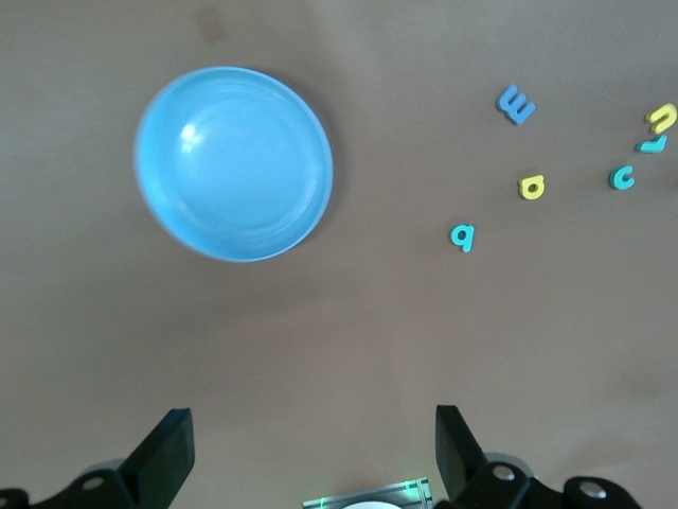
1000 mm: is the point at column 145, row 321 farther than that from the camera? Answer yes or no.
No.
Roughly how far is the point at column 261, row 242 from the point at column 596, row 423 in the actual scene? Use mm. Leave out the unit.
536
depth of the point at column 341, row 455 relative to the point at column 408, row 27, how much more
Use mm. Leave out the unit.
194
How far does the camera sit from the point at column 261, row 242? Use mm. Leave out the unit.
462
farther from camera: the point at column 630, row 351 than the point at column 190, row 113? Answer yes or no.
Yes.
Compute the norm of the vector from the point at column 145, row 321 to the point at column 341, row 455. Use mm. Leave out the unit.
330
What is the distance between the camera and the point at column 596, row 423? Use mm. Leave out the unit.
583
